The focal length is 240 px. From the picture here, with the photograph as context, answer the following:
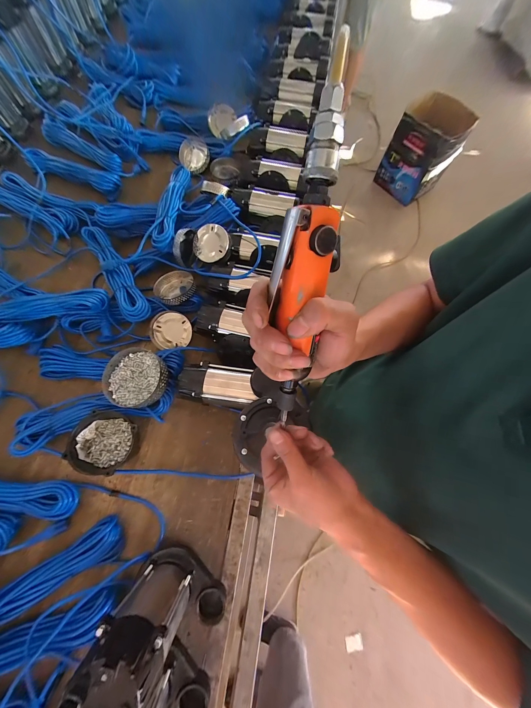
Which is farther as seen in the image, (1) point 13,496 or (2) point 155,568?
(1) point 13,496

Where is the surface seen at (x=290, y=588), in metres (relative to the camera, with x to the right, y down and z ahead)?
(0.123, 1.174, 1.188)

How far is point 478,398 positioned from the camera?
23.1 centimetres

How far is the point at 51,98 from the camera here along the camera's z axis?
97.4 centimetres

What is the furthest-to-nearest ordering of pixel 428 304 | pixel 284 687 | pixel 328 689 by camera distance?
pixel 328 689
pixel 284 687
pixel 428 304

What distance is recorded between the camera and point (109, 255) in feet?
2.18

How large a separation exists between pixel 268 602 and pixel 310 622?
0.720 feet

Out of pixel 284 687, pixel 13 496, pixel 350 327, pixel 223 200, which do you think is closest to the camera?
pixel 350 327

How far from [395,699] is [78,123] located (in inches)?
107.36

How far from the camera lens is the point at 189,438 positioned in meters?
0.58

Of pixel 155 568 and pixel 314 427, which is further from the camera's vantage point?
pixel 155 568

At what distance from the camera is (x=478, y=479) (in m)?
0.22

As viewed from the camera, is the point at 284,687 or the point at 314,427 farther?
the point at 284,687

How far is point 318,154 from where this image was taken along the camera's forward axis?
0.15 meters

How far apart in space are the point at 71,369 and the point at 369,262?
2066 mm

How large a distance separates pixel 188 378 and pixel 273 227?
511mm

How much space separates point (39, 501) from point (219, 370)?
0.46 m

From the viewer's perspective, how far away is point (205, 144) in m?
0.86

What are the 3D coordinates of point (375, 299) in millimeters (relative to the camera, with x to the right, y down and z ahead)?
(898, -450, 1946)

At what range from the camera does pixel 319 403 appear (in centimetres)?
39.2

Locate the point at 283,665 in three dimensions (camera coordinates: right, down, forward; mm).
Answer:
(65, 1118, 853)

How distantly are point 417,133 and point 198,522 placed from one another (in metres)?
2.87

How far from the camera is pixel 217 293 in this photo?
652mm
